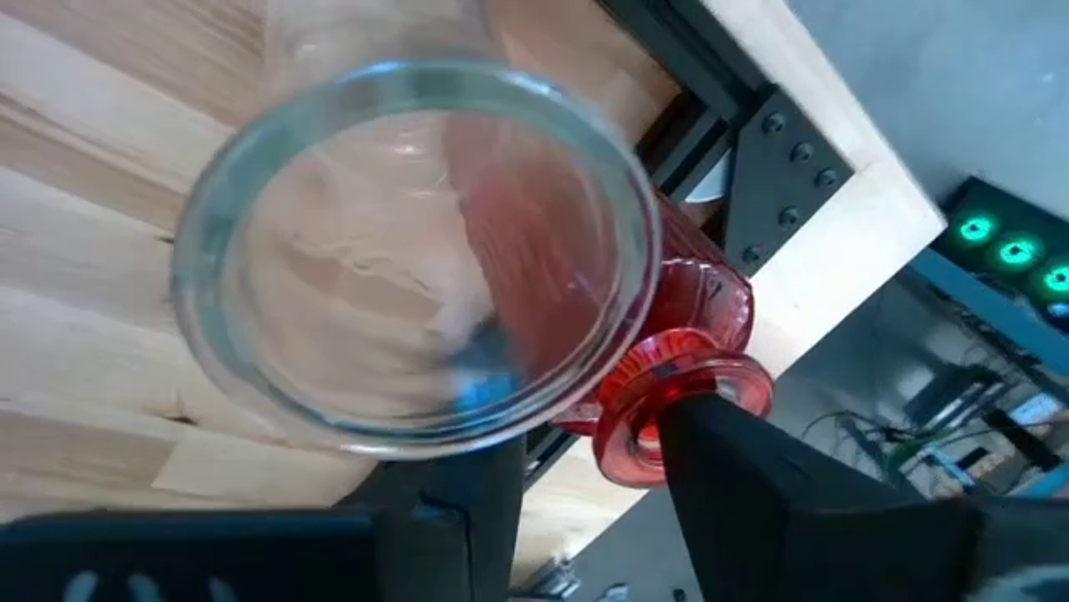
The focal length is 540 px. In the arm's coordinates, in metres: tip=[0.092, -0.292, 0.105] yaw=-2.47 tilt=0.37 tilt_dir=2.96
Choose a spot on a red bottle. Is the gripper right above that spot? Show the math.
Red bottle: pixel (658, 362)
Where the gripper would land: (597, 394)
Error right in the image ≈ 0.009 m
Error up in the image ≈ 0.012 m
Image right, in the arm's axes = (cos(yaw), sin(yaw)) = (cos(-2.47), sin(-2.47)) = (-0.783, -0.622)
Image up, in the arm's axes = (-sin(yaw), cos(yaw)) = (0.622, -0.783)
Move = error right × image right + error up × image up = 0.009 × (-0.783, -0.622) + 0.012 × (0.622, -0.783) = (0.000, -0.015) m
Target = tip + move = (0.092, -0.292) + (0.000, -0.015) = (0.092, -0.307) m
Distance to move = √(0.000² + (-0.015)²) = 0.015 m
Lined up (within 0.02 m)? 0.015 < 0.02, so yes
